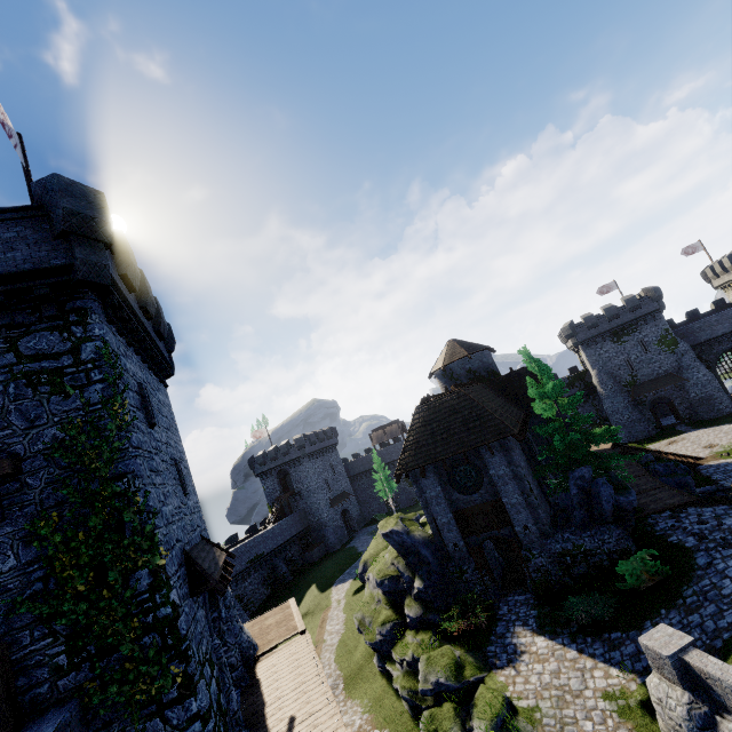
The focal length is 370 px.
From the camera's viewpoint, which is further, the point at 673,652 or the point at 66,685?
the point at 673,652

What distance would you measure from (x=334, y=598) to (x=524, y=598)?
2305cm

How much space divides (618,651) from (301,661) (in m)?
11.6

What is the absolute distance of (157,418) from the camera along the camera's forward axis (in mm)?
14359

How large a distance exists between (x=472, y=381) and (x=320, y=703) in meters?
22.3

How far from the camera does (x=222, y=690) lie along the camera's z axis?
11.0 m

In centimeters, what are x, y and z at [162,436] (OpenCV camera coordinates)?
(-795, 275, 1433)

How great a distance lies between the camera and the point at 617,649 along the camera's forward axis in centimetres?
1309

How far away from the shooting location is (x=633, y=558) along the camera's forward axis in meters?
14.5

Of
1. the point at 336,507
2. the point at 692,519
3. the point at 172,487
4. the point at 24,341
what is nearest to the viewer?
the point at 24,341

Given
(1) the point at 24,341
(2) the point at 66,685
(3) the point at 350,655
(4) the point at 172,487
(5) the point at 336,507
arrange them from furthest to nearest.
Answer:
1. (5) the point at 336,507
2. (3) the point at 350,655
3. (4) the point at 172,487
4. (1) the point at 24,341
5. (2) the point at 66,685

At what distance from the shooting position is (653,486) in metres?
20.4

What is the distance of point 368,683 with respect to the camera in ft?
66.4

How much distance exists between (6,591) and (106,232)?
9.65 metres

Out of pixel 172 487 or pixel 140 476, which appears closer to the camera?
pixel 140 476

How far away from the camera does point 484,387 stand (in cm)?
2844

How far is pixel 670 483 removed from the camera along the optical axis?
69.3 feet

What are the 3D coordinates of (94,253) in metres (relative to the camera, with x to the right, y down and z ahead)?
(-8.00, -3.32, 10.78)

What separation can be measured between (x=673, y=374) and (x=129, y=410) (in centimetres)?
5698

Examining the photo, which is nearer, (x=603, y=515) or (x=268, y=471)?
(x=603, y=515)

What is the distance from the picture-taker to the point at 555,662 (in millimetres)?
13875

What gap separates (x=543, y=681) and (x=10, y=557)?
55.9ft

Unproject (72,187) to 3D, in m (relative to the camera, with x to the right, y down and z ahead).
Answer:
(-8.59, -5.24, 10.71)
